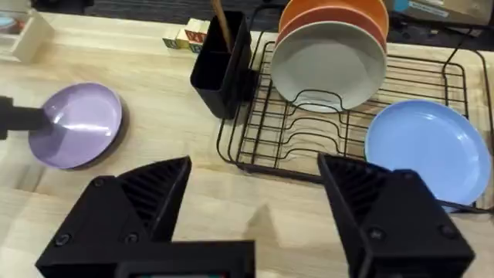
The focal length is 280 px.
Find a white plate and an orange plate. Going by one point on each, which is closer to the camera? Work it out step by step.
White plate: pixel (328, 62), depth ≈ 45.1 cm
Orange plate: pixel (332, 11), depth ≈ 39.1 cm
Comparison: 39.1 < 45.1
Closer: orange plate
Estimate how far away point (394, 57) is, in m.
0.548
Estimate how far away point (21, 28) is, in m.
0.642
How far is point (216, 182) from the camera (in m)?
0.480
